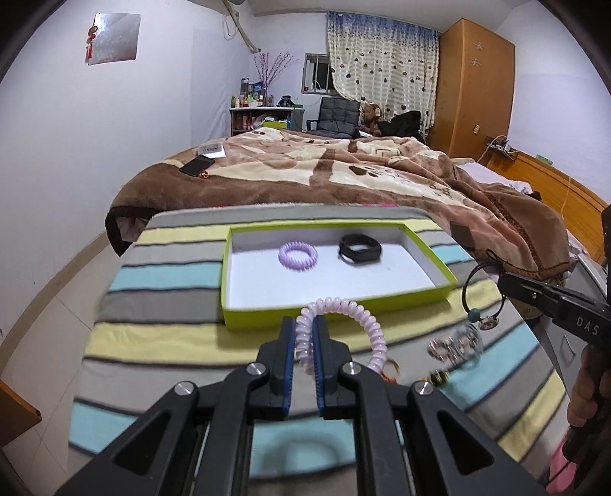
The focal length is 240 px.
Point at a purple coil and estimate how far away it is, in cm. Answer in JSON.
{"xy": [287, 260], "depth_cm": 30.0}
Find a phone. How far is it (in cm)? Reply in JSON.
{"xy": [194, 168], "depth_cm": 74.7}
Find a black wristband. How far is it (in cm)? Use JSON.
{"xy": [372, 253], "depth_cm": 31.7}
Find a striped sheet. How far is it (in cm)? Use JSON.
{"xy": [143, 348], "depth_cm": 18.2}
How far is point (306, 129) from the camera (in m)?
2.301
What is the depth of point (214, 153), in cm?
86.5
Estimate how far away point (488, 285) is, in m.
0.291
